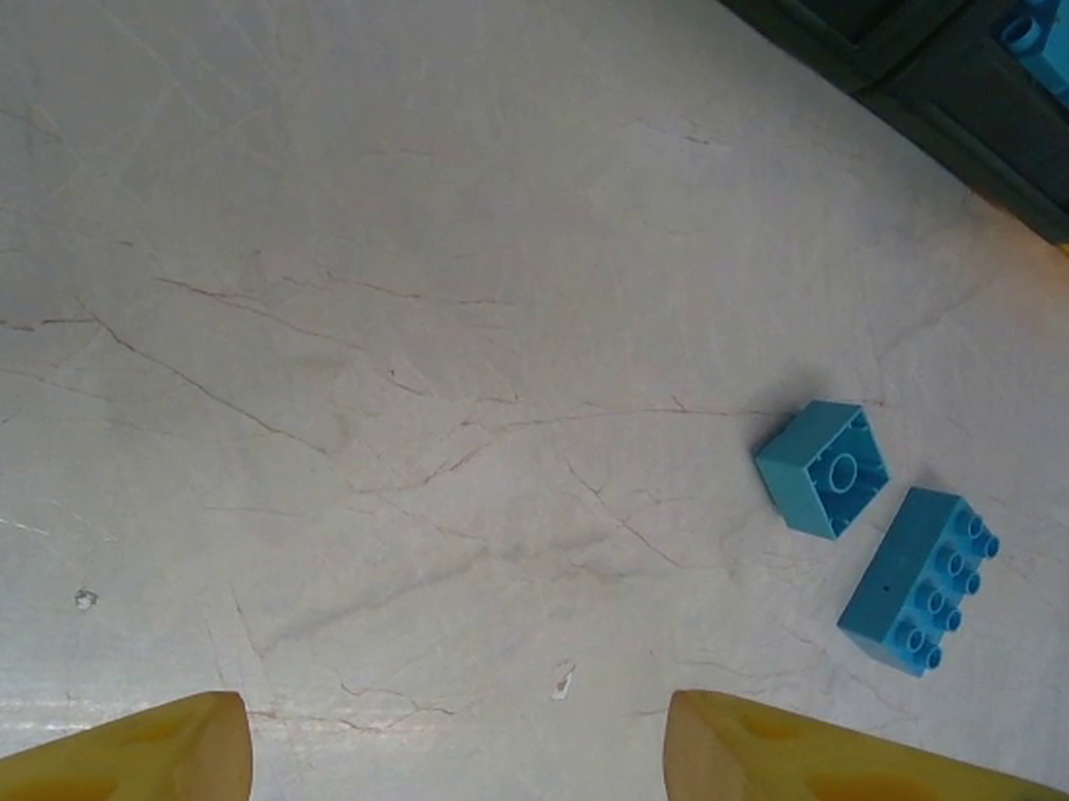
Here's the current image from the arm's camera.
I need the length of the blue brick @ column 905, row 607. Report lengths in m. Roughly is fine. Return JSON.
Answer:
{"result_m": 0.07}
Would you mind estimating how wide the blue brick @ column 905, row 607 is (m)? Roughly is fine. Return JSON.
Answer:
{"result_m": 0.04}
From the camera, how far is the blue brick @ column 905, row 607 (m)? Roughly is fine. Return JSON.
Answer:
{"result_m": 0.27}
